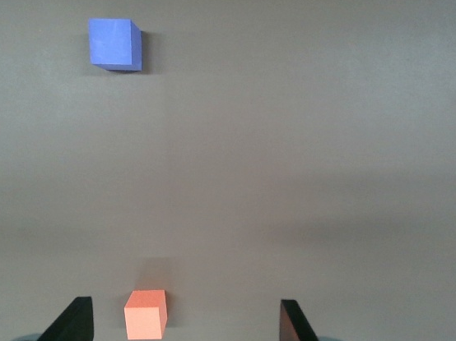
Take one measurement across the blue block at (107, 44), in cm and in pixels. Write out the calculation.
Physical size ≈ 7.3 cm
Edges: (90, 44), (141, 44)
Size in pixels = 141 - 90 = 51 px
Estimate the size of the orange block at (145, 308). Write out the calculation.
Physical size ≈ 8.3 cm
Edges: (145, 290), (146, 338)
Size in pixels = √((146 - 145)² + (338 - 290)²) = 48 px
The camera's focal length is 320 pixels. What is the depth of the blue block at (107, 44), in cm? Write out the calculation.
Depth = focal length · physical size / size in pixels = 320 · 7.3 / 51 = 45.8 cm
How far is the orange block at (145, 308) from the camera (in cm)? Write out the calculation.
Depth = focal length · physical size / size in pixels = 320 · 8.3 / 48 = 55.3 cm
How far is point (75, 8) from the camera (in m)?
0.494
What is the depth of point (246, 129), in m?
0.529
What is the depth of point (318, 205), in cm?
55.5
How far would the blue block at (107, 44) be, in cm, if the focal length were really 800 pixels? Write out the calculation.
Depth = focal length · physical size / size in pixels = 800 · 7.3 / 51 = 114.5 cm
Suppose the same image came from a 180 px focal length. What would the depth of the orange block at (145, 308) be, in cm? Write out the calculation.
Depth = focal length · physical size / size in pixels = 180 · 8.3 / 48 = 31.1 cm
